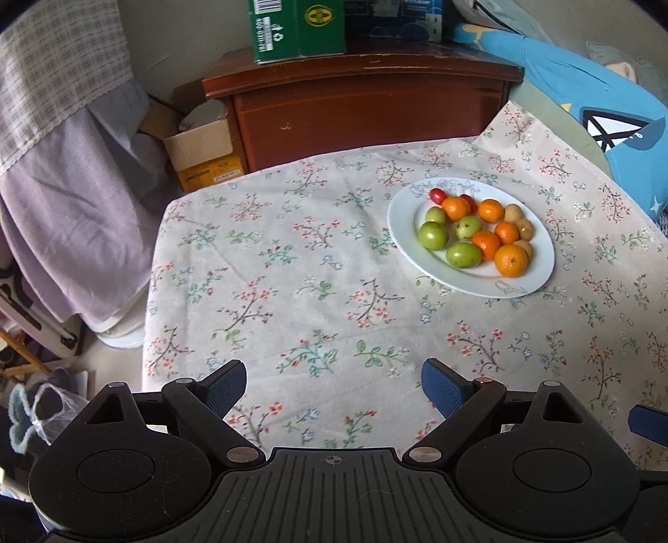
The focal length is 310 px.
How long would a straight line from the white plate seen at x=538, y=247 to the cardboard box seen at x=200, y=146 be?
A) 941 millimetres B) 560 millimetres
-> B)
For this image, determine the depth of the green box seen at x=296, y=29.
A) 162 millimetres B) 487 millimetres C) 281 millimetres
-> C)
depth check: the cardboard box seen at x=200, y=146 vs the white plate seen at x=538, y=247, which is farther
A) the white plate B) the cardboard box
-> B)
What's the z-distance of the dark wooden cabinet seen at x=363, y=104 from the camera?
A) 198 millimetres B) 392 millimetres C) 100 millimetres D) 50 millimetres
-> B)
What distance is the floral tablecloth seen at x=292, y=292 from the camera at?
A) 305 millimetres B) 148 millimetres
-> A)
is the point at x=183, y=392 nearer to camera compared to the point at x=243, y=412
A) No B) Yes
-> B)
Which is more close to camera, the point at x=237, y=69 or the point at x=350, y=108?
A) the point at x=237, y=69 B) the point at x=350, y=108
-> A)
